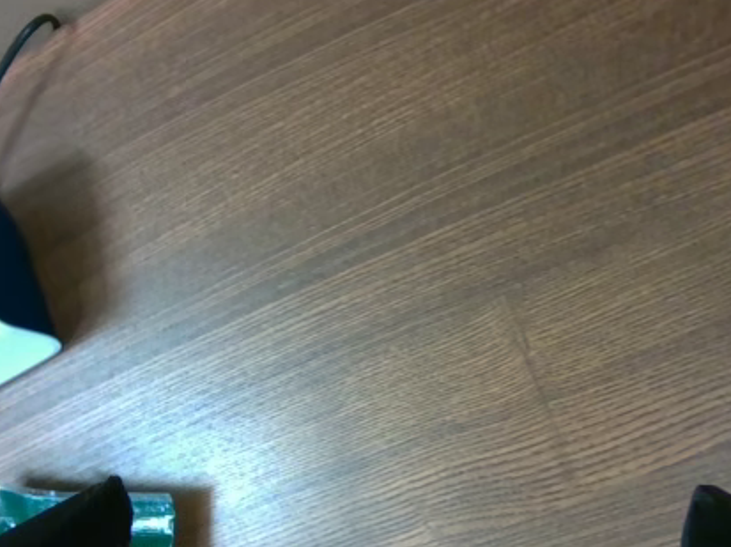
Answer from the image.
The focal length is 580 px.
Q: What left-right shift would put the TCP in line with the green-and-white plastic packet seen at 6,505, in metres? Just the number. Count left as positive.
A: 0.233
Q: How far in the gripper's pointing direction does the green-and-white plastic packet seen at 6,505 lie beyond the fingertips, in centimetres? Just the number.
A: 17.6
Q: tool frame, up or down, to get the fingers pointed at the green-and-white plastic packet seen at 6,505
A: down
